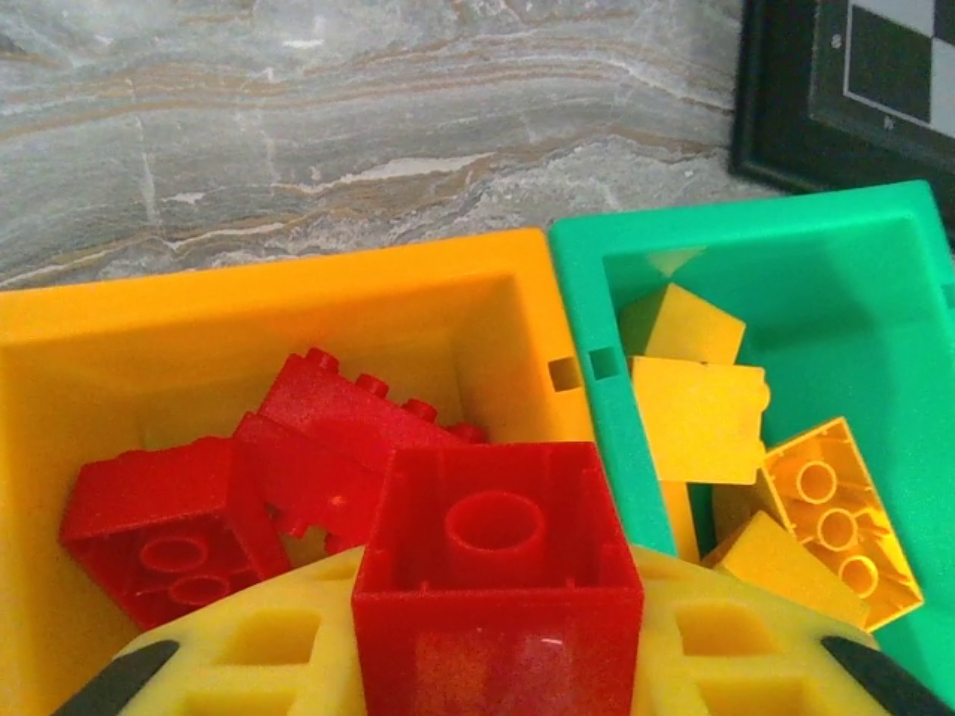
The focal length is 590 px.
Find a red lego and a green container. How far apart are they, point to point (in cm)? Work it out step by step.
Red lego: pixel (482, 566), depth ≈ 6.9 cm
Green container: pixel (837, 279), depth ≈ 18.8 cm
Offset in the image plane ≈ 12.5 cm
Depth offset = 18.8 - 6.9 = 11.9 cm
Total distance = sqrt(offset in the image plane^2 + depth offset^2) = sqrt(12.5^2 + 11.9^2) = 17.3 cm
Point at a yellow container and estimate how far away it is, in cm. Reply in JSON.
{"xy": [114, 366], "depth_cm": 13.2}
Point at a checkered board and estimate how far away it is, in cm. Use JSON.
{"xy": [884, 58], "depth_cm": 22.2}
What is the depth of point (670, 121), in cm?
24.5
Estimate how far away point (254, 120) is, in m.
0.201
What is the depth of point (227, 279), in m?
0.116
